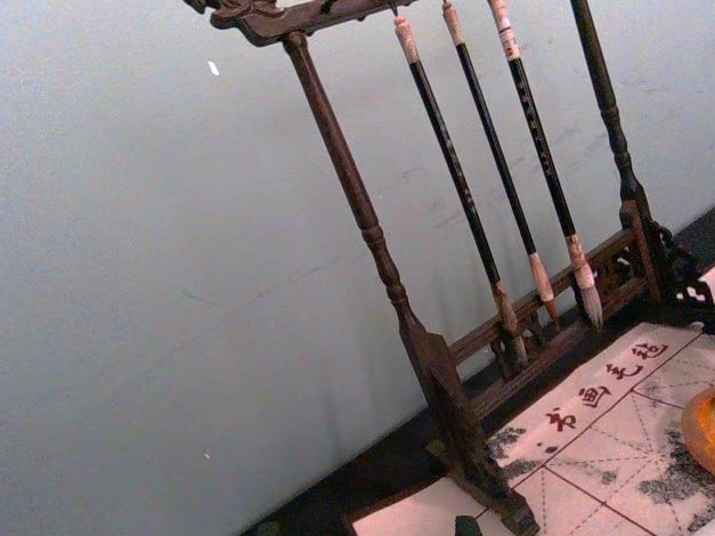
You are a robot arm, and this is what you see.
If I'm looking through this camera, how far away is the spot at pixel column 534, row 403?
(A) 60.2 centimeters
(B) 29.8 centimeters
(B)
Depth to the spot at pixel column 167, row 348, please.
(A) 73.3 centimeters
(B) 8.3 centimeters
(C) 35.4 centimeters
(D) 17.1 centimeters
(C)
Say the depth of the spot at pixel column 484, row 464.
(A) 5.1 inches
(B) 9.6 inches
(B)
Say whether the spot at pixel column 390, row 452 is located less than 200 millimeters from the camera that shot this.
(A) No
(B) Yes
(A)
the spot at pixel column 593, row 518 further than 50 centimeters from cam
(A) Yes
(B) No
(B)
